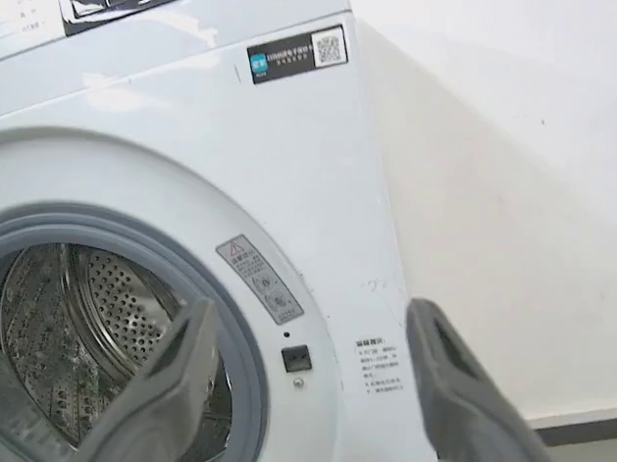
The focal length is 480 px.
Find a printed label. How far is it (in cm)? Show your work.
Pixel: (237, 249)
Edge pixels: (229, 240), (293, 318)
Size in pixels = √((293 − 229)² + (318 − 240)²) = 101 px
Real size ≈ 8.1 cm
Depth = focal length × real size / size in pixels = 480 × 8.1 / 101 = 38.5 cm
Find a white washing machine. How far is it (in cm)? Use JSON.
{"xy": [80, 95], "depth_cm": 35.9}
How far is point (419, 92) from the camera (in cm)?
77.6
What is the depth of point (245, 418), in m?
0.43
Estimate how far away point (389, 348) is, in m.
0.37
